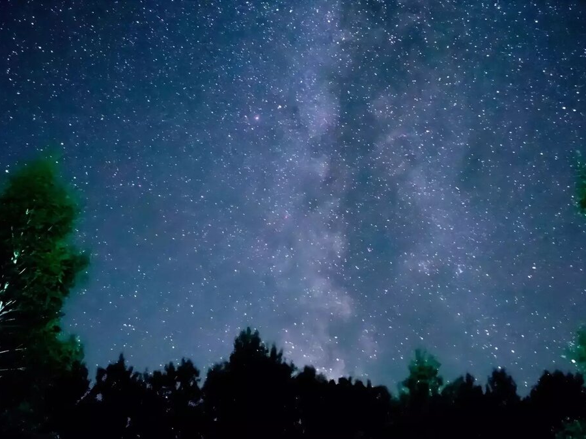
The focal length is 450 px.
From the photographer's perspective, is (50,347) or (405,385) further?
(405,385)

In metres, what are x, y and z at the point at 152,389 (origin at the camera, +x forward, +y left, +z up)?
(24.89, 7.59, -9.22)

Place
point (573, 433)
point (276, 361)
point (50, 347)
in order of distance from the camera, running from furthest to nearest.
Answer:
1. point (276, 361)
2. point (50, 347)
3. point (573, 433)

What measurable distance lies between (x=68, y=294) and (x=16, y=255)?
1892mm

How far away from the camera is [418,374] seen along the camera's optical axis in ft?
81.8

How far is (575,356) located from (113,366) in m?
22.7

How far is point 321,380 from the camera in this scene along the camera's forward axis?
24.6 m

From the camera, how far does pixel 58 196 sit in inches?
538

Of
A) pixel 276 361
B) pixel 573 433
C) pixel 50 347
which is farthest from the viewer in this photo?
pixel 276 361

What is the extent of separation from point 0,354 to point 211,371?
13.0 meters

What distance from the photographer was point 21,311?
12414mm

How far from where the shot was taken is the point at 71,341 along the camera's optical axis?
13.4 m

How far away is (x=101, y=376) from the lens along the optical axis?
2463 centimetres

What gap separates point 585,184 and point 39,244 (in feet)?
50.1

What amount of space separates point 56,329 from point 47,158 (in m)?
5.16

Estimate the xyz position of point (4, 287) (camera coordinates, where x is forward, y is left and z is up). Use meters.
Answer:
(12.19, 7.45, -1.76)

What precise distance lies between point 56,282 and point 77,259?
83 centimetres

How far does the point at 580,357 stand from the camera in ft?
33.0

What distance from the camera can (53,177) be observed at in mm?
13737

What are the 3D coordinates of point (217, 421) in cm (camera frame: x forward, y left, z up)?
(2195, 362, -979)

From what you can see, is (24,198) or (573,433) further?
(24,198)

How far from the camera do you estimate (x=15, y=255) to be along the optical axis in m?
12.8

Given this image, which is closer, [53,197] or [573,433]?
[573,433]
